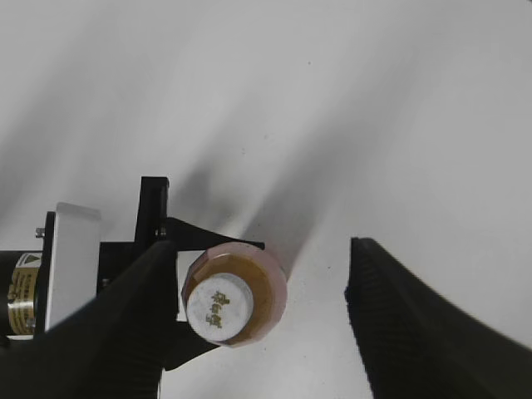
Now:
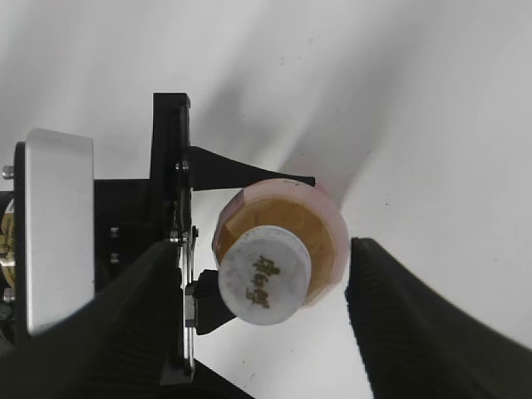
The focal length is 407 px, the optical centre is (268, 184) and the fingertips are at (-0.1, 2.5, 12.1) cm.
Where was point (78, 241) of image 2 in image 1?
[87, 282]
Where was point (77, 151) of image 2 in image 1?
[90, 219]
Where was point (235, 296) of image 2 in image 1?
[198, 320]
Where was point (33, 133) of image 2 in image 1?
[60, 205]
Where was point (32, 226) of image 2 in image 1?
[55, 270]
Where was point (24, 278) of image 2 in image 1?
[45, 309]
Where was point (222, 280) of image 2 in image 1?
[189, 309]
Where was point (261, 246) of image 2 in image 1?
[217, 284]
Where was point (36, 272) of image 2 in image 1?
[55, 304]
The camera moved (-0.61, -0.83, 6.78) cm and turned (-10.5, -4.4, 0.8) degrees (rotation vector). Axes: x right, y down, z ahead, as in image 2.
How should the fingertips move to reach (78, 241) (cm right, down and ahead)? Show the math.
Match in image 1: (87, 282)
Lens distortion: small
Corrected for the turn = (87, 282) rotated by (10.5, 4.4, -0.8) degrees = (128, 206)
Disparity in x = 128 - 78 = 50 px
Pixels from centre = 128 - 268 = -140 px
Depth = (focal length * move right - pixels from centre * move ahead) / disparity = (407 * (-0.61) - (-140) * 6.78) / 50 = (-248.27 - (-949.2)) / 50 = 700.93 / 50 = 14.0 cm
Right of the camera = (x - centre x) * depth / focal length = (78 - 268) * 14.0 / 407 = -6.5 cm
Down from the camera = (y - centre y) * depth / focal length = (241 - 184) * 14.0 / 407 = 2.0 cm
Offset = (right, down, depth) - fingertips = (-6.5, 2.0, 14.0) - (-0.1, 2.5, 12.1) = (-6.4, -0.5, 1.9) cm
Would the fingertips close on that exact spot? no
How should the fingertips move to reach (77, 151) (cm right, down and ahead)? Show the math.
Match in image 1: (90, 219)
Lens distortion: small
Corrected for the turn = (90, 219) rotated by (10.5, 4.4, -0.8) degrees = (126, 146)
Disparity in x = 126 - 77 = 49 px
Pixels from centre = 126 - 268 = -142 px
Depth = (focal length * move right - pixels from centre * move ahead) / disparity = (407 * (-0.61) - (-142) * 6.78) / 49 = (-248.27 - (-962.76)) / 49 = 714.49 / 49 = 14.6 cm
Right of the camera = (x - centre x) * depth / focal length = (77 - 268) * 14.6 / 407 = -6.9 cm
Down from the camera = (y - centre y) * depth / focal length = (151 - 184) * 14.6 / 407 = -1.2 cm
Offset = (right, down, depth) - fingertips = (-6.9, -1.2, 14.6) - (-0.1, 2.5, 12.1) = (-6.8, -3.7, 2.5) cm
Would the fingertips close on that exact spot? no
